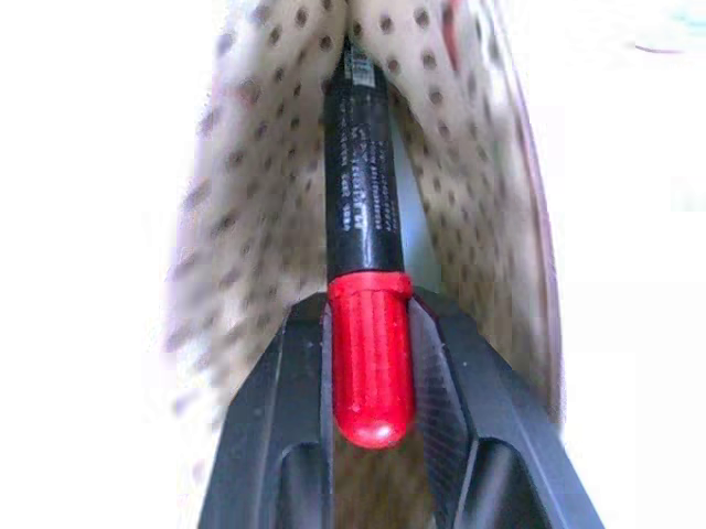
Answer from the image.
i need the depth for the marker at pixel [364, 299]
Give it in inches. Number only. 3.6
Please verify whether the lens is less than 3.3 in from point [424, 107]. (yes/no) no
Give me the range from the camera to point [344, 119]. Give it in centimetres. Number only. 10.4
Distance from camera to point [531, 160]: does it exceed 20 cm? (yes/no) no
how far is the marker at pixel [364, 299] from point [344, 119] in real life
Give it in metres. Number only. 0.044
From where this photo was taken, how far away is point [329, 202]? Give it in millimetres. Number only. 102
